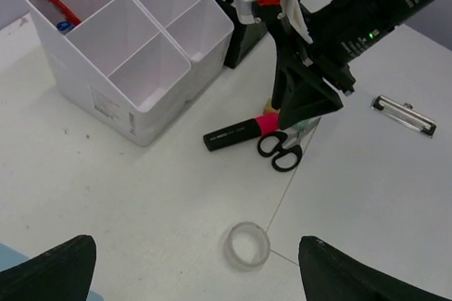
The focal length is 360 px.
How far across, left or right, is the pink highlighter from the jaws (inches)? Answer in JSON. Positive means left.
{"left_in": -2.5}
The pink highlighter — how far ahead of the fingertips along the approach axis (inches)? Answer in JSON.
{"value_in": 11.3}
